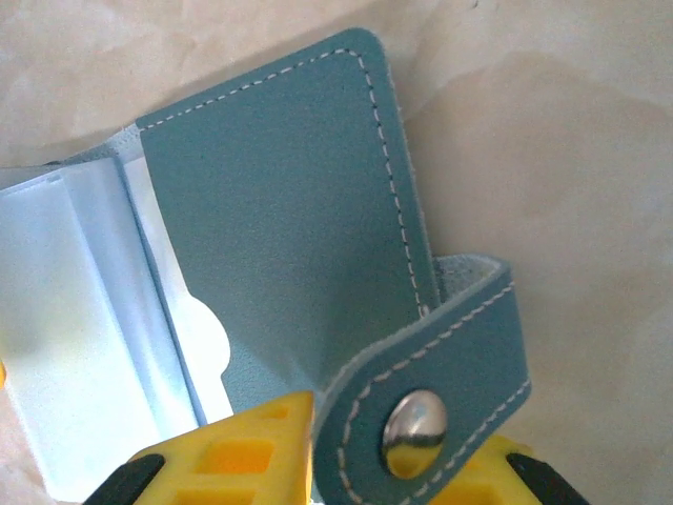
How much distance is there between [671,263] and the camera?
0.205ft

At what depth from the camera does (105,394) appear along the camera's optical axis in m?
0.112

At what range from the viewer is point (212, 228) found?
3.53 inches

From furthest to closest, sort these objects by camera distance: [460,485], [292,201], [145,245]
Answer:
[145,245], [292,201], [460,485]

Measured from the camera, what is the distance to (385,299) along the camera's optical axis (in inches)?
2.98

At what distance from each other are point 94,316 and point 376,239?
79mm

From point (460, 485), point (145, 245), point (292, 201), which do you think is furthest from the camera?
point (145, 245)

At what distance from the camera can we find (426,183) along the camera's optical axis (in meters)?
0.076

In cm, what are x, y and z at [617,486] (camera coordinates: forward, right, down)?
(7.4, 5.1, 4.2)

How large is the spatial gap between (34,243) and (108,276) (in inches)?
0.92

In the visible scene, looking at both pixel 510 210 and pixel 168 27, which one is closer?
pixel 510 210

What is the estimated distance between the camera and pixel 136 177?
100 mm

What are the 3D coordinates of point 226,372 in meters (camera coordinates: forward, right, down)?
(0.103, -0.027, 0.029)

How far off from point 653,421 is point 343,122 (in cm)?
7.3

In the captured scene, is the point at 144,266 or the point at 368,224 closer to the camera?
the point at 368,224

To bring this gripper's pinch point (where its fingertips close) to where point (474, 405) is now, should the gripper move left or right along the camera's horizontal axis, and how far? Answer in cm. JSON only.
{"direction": "right", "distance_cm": 1.9}

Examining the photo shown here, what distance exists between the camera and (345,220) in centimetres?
7.5

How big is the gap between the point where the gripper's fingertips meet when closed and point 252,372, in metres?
0.023

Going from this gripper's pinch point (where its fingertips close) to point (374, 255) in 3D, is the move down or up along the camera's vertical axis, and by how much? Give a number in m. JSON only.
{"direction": "up", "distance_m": 0.036}

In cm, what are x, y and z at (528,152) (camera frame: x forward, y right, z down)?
(6.8, 3.1, -1.7)

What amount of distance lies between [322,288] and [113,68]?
8.0 centimetres

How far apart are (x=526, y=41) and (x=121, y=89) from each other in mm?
94

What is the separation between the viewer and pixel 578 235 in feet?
0.220

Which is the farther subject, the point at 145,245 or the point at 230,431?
the point at 145,245

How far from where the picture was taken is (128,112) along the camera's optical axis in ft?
0.345

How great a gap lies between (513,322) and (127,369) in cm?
9.4

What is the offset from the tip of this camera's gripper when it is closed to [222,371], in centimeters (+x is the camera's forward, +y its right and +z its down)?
(1.1, -2.9, -0.6)
